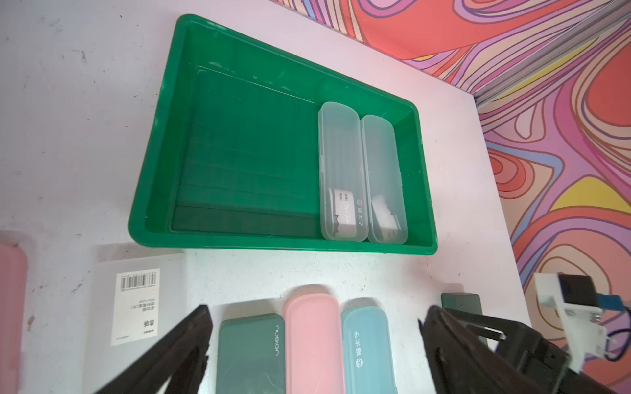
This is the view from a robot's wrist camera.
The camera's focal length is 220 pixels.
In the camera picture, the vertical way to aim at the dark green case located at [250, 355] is down.
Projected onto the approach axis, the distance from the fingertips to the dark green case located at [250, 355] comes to 7.0 centimeters.
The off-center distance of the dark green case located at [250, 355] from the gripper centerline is 6.7 centimeters left.
